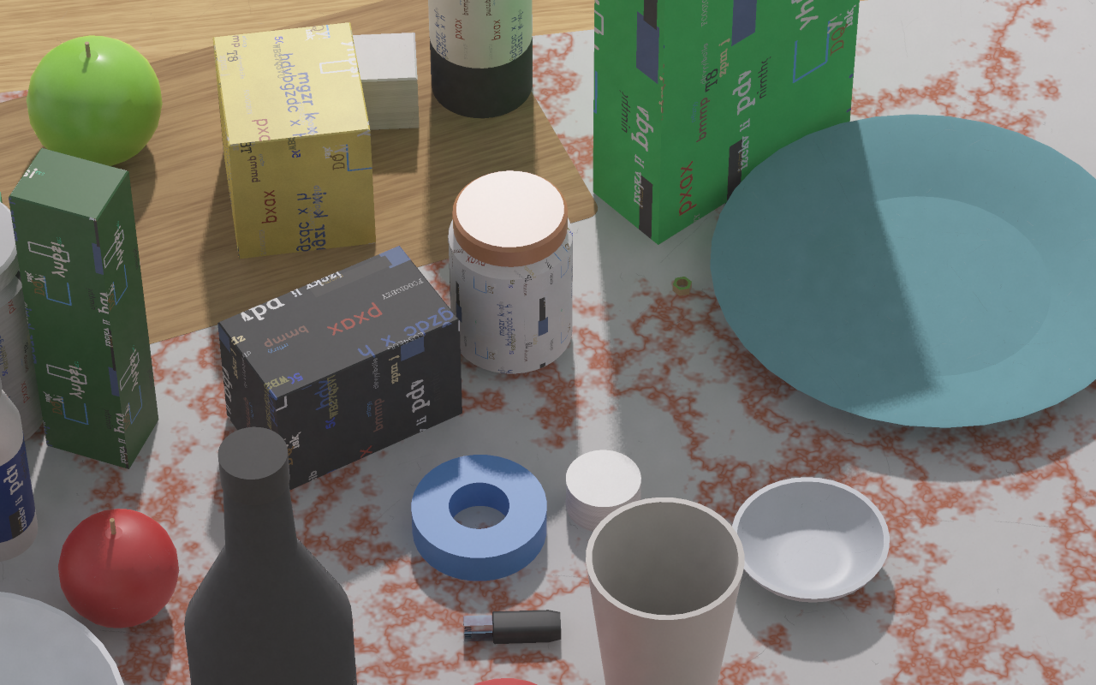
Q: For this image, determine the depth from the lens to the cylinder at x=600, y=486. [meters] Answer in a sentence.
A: The camera is 1.94 meters from the cylinder at x=600, y=486.
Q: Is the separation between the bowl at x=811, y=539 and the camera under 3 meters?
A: yes
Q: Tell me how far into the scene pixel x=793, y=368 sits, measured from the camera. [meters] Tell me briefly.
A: 2.00 meters or so.
